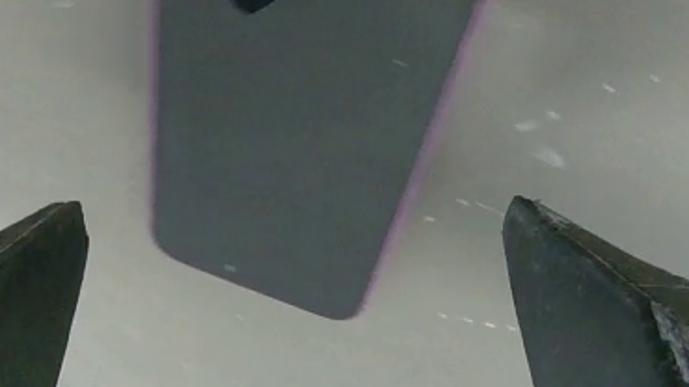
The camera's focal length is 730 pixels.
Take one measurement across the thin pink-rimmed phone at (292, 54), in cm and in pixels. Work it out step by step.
Physical size ≈ 6.9 cm
Edge pixels: (156, 14), (445, 100)
Size in the image = √((445 - 156)² + (100 - 14)²) = 302 px
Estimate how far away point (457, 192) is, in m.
0.19
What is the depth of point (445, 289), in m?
0.21
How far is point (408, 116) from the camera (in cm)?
16.4
